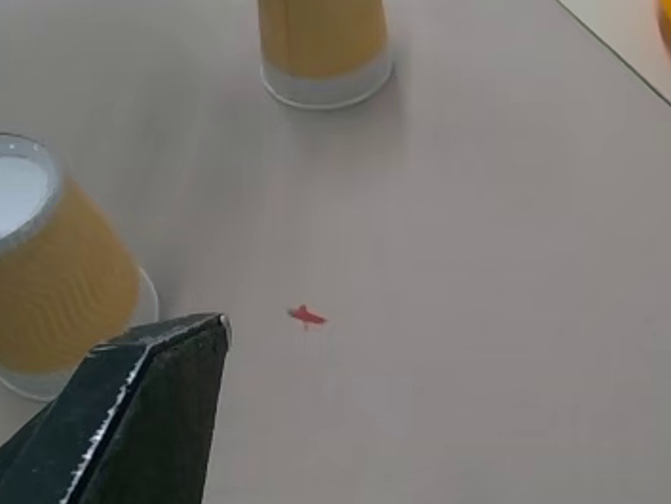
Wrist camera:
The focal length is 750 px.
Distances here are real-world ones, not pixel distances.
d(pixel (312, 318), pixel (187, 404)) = 236 millimeters.
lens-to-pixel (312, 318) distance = 320 millimeters.
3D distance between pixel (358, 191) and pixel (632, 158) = 137 millimeters.
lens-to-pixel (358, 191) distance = 364 millimeters.
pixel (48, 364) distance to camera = 285 millimeters.
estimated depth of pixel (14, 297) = 260 millimeters.
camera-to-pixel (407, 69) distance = 417 millimeters.
